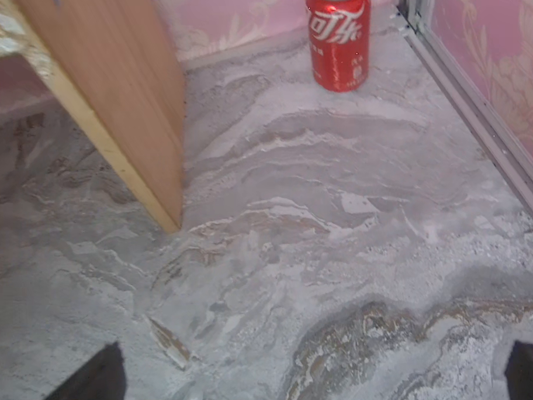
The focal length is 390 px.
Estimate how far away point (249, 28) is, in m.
0.536
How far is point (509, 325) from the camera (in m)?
0.298
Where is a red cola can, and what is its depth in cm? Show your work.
Pixel: (337, 0)
Edges: (308, 28), (369, 28)
Apparent size = 369 - 308 = 61 px
True size ~ 6.1 cm
Distance = focal length * true size / apparent size = 390 * 6.1 / 61 = 39.0 cm
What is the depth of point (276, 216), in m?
0.369
